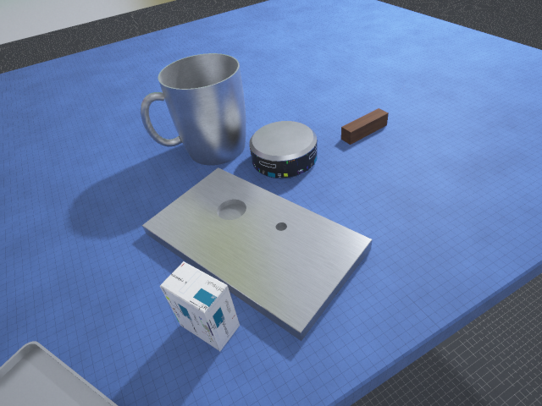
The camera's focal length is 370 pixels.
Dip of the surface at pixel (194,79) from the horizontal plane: 89°
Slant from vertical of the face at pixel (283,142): 90°
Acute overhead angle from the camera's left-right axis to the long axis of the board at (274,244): 39°
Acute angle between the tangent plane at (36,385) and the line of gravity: 90°
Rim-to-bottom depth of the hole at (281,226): 6 mm
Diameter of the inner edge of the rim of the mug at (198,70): 94 mm
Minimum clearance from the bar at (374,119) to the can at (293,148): 44 mm
